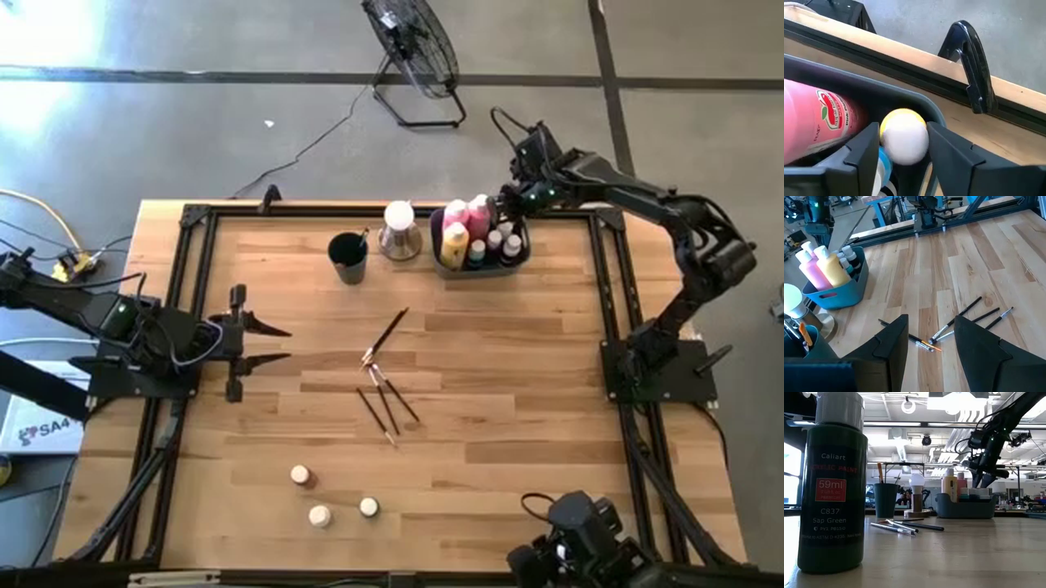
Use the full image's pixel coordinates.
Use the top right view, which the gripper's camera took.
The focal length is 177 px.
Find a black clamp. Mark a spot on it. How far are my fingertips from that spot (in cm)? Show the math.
Where the fingertips would meet: pixel (906, 127), depth ≈ 10.9 cm
Black clamp: pixel (973, 65), depth ≈ 16.6 cm
Ahead = object depth - fingertip depth = 16.6 - 10.9 = 5.7 cm
Right of the fingertips ≈ 6.9 cm
Down from the fingertips ≈ -5.0 cm
Distance = sqrt(ahead^2 + right^2 + down^2) = sqrt(5.7^2 + 6.9^2 + (-5.0)^2) = 10.3 cm
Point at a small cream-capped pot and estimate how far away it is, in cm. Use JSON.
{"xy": [903, 135], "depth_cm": 9.4}
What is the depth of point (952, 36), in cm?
19.1
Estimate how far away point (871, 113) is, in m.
0.194
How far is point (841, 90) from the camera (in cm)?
16.4
